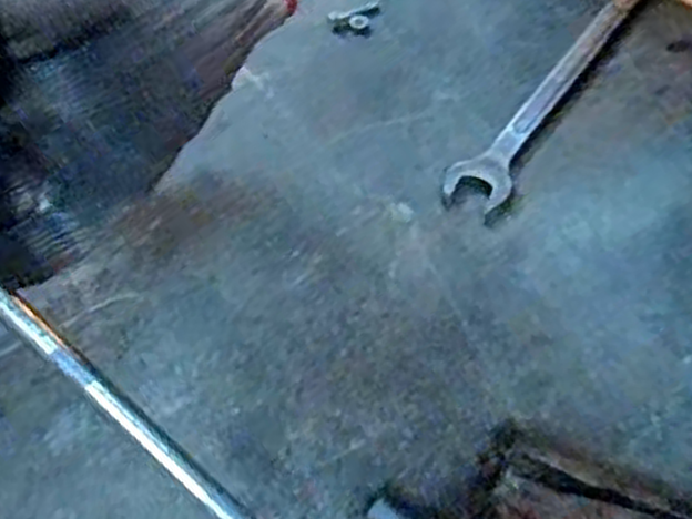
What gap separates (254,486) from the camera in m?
0.43

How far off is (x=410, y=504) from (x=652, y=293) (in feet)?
0.60

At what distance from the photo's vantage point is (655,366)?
0.46m

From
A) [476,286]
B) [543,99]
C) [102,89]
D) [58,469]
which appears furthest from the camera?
[543,99]

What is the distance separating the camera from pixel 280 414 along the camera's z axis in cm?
45.5

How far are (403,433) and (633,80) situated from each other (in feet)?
0.93

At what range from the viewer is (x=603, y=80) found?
0.57 metres

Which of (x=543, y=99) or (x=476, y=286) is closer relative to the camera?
(x=476, y=286)

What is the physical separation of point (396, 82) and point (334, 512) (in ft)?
0.94

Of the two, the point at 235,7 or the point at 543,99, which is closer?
the point at 235,7

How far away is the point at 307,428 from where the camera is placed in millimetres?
453

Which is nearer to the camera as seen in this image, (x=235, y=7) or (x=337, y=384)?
(x=235, y=7)

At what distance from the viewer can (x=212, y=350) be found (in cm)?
47.8

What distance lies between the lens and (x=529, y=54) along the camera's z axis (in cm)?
58.6

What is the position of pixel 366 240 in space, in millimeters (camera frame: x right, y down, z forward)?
(12, -12, 512)

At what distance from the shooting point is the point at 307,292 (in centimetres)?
49.5

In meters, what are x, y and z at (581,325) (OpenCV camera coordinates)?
(0.129, 0.036, 0.479)

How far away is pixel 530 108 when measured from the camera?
0.55 meters

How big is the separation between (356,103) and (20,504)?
0.32 m

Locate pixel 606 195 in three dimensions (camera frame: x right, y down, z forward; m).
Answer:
(0.155, -0.038, 0.518)

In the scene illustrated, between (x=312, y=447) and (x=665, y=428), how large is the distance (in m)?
0.18

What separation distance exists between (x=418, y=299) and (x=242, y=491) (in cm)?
14.3

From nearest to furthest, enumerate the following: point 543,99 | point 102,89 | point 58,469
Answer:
point 102,89
point 58,469
point 543,99
